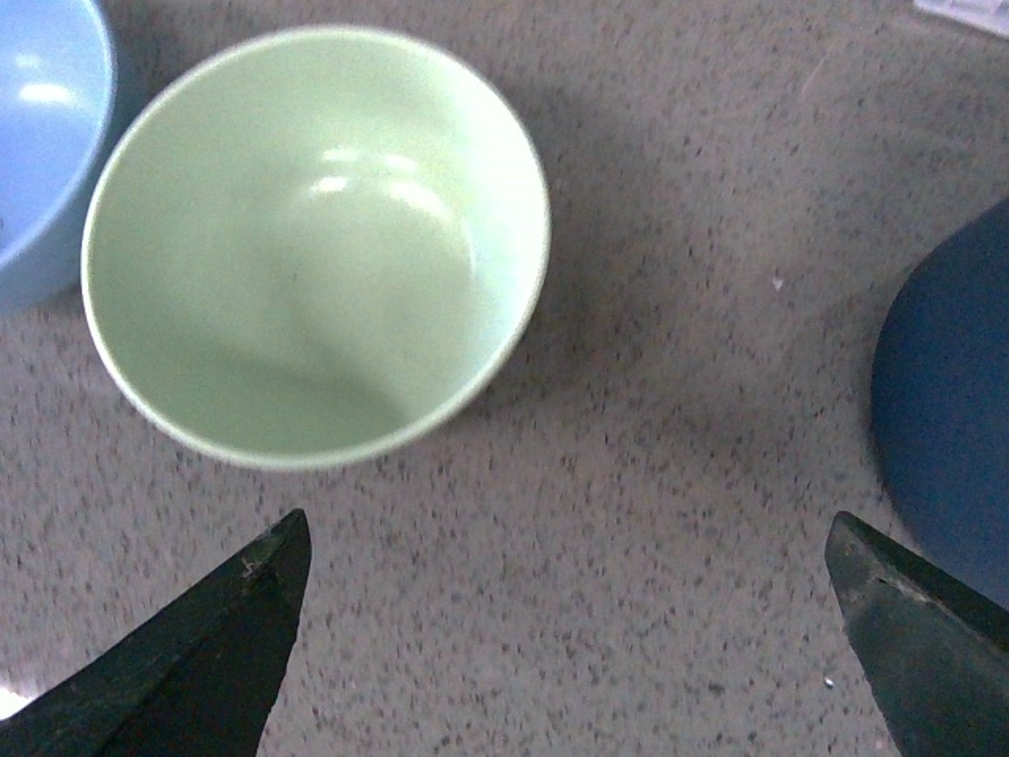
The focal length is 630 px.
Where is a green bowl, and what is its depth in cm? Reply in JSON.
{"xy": [317, 232], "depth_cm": 23.6}
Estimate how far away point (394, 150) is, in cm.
22.5
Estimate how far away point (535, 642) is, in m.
0.204
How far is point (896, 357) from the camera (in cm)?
19.6
